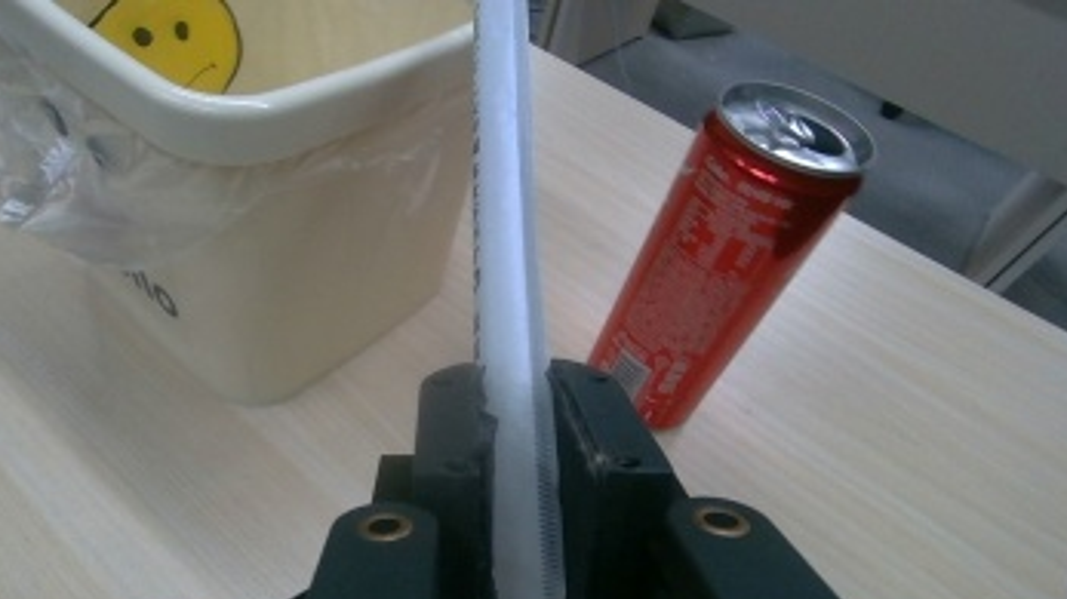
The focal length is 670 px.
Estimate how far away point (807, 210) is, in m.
0.22
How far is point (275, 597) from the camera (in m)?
0.24
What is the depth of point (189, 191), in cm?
19.3
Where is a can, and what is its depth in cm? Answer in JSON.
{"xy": [770, 176], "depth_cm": 21.3}
